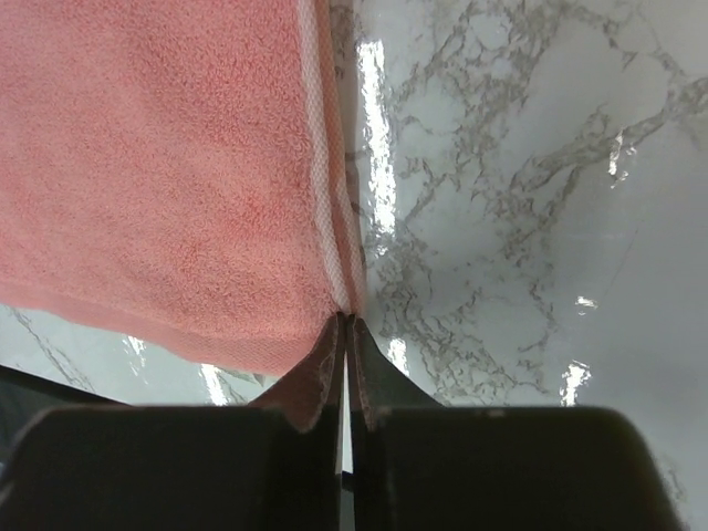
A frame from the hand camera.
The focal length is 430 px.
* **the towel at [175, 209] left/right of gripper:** Left
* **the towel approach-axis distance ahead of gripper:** 3.4 cm
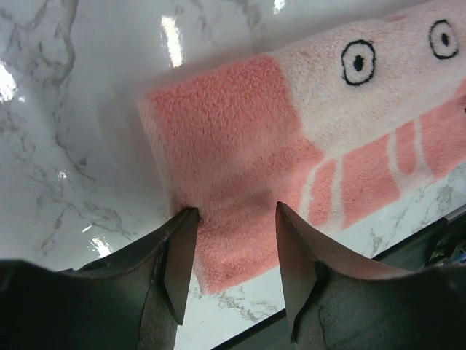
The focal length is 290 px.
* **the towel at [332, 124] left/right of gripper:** Right
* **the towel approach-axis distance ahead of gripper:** 2.7 cm
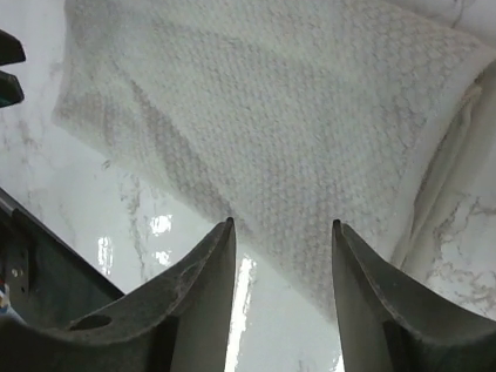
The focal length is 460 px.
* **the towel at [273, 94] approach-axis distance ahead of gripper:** 7.9 cm
